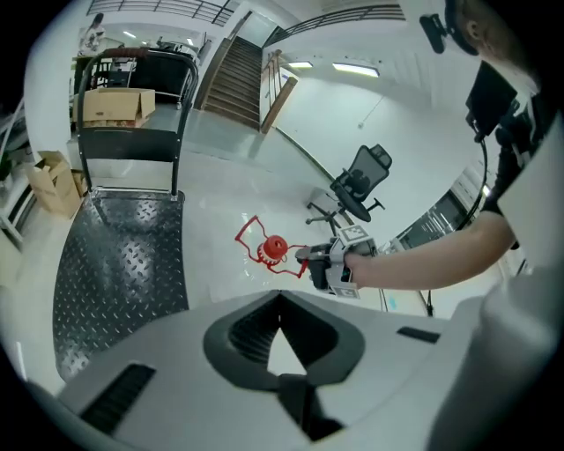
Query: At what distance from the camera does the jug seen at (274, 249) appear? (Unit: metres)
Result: 0.360 metres.
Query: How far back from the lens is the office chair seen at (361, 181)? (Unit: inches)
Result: Looks like 58.2 inches.
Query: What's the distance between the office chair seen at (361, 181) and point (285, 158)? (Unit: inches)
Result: About 44.5 inches.
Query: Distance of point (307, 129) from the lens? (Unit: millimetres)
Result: 3123 millimetres, roughly.
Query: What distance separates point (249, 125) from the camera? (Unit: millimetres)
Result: About 2368 millimetres from the camera.
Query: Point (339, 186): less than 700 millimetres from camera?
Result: no
